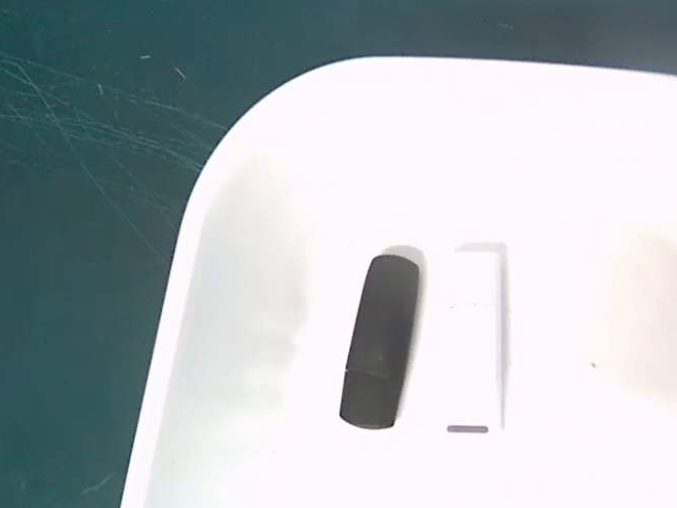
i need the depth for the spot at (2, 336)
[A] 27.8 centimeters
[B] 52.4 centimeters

[A] 27.8 centimeters

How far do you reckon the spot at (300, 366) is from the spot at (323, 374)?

0.8 centimeters

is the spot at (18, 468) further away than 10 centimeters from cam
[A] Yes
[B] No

[A] Yes

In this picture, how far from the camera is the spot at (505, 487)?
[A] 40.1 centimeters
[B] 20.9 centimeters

[B] 20.9 centimeters

